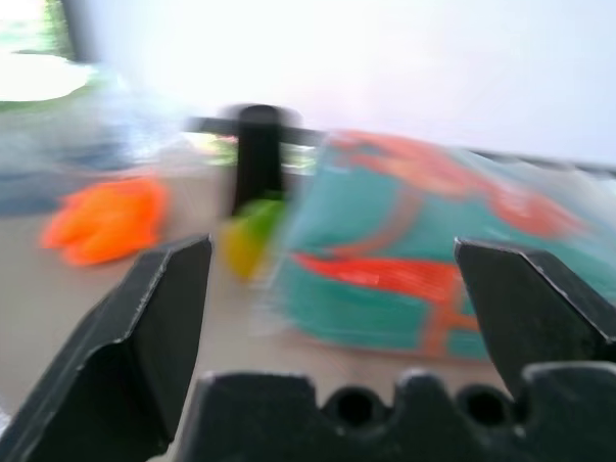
### When you look at this picture and think about how far things are from the camera, which would you say is nearer, point (x=314, y=444) or point (x=535, y=360)?
point (x=314, y=444)

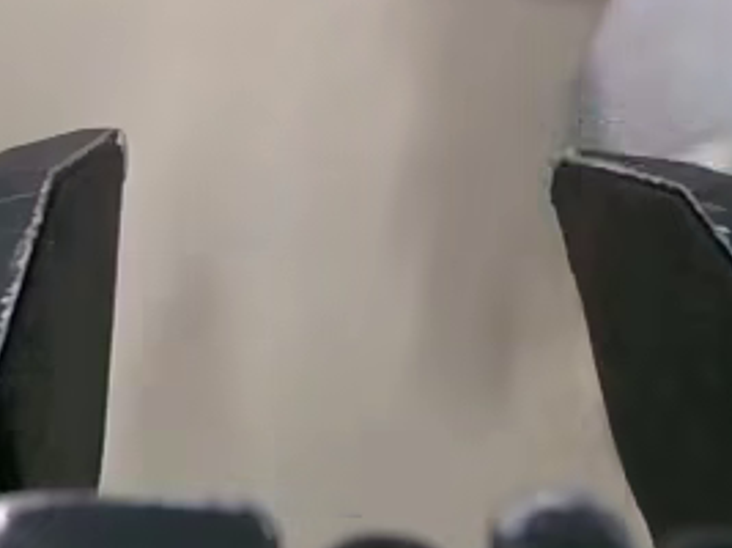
### When you look at this picture and think about how far things are from the camera, which would you say is nearer, point (x=6, y=393) or point (x=319, y=267)?
point (x=6, y=393)

